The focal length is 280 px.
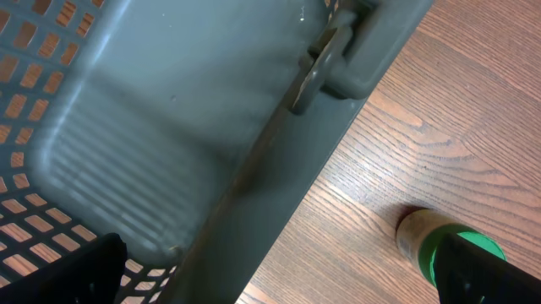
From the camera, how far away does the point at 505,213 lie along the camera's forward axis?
31.7 centimetres

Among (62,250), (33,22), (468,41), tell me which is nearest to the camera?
(33,22)

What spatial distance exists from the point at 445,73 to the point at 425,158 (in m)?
0.102

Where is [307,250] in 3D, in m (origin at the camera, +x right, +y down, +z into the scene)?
(0.046, 0.120, 0.339)

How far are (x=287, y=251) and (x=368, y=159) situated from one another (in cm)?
15.0

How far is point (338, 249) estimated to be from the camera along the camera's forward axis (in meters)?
0.335

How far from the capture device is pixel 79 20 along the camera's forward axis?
28.9 cm

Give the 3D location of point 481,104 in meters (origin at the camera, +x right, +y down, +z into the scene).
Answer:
(0.245, -0.057, 0.315)

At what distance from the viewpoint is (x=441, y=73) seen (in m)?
0.317

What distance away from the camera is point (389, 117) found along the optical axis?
12.76 inches

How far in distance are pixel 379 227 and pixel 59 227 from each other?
36.6 centimetres

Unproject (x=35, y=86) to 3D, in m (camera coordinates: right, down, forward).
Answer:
(-0.248, -0.070, 0.287)

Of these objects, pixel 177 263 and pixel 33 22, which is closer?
pixel 33 22

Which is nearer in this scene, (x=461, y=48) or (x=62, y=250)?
(x=62, y=250)

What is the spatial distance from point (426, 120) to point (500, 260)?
0.931 ft

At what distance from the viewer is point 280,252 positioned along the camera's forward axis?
34.2 centimetres

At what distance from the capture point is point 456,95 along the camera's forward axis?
31.7cm

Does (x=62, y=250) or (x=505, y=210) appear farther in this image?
(x=505, y=210)

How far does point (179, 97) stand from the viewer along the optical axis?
32.0 cm

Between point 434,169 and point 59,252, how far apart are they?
41.8 cm

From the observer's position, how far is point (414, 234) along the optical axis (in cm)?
27.6

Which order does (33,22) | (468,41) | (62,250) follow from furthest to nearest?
1. (468,41)
2. (62,250)
3. (33,22)

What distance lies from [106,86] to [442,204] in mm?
422
